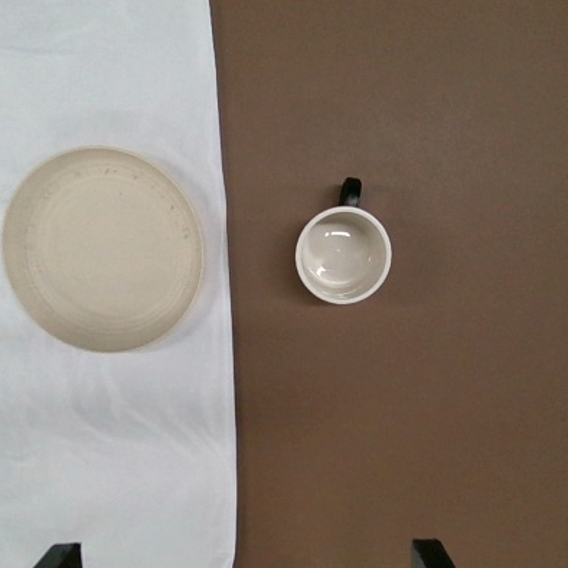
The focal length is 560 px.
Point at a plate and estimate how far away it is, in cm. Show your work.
Position in the image: (103, 244)
Edges: (103, 149), (103, 351)
Apparent span = 351 − 149 = 202 px
Real span ≈ 22.6 cm
Depth = focal length × real span / apparent span = 560 × 22.6 / 202 = 62.7 cm
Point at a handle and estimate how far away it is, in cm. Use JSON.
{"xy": [349, 195], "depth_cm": 59.7}
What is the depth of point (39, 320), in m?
0.64
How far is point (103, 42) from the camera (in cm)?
59.5
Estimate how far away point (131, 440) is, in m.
0.69
